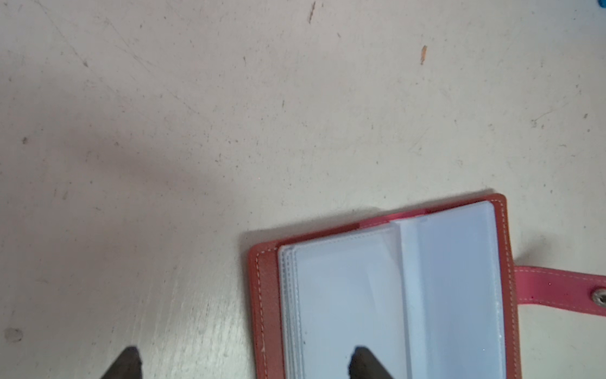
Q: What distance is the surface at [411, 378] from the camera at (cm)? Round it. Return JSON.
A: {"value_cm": 19}
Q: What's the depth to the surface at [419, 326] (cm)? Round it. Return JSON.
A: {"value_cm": 19}
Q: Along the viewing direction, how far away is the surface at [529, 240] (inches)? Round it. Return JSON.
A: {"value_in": 10}
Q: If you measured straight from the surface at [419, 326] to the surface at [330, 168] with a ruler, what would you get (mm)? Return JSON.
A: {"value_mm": 86}
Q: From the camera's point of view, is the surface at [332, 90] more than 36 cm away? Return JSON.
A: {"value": false}
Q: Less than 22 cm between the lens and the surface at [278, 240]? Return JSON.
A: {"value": true}
